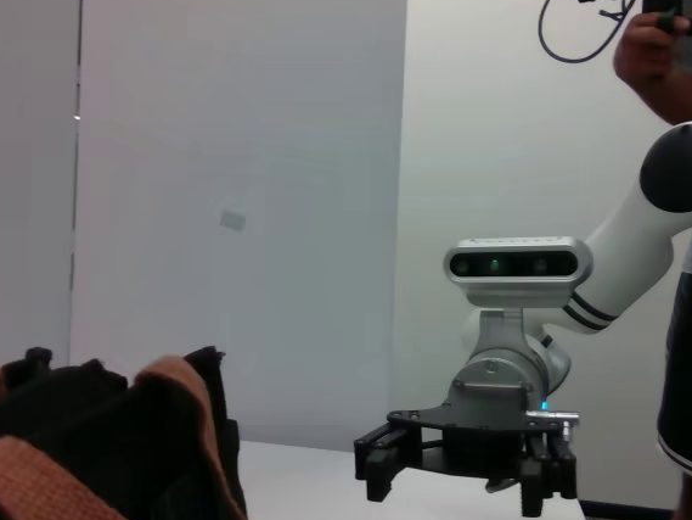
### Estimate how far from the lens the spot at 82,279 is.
roughly 813 mm

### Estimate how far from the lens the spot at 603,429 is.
roughly 1943 mm

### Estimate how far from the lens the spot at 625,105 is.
roughly 1781 mm

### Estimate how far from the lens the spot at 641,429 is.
roughly 1935 mm

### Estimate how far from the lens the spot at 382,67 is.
roughly 786 mm

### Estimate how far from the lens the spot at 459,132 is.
roughly 1813 mm

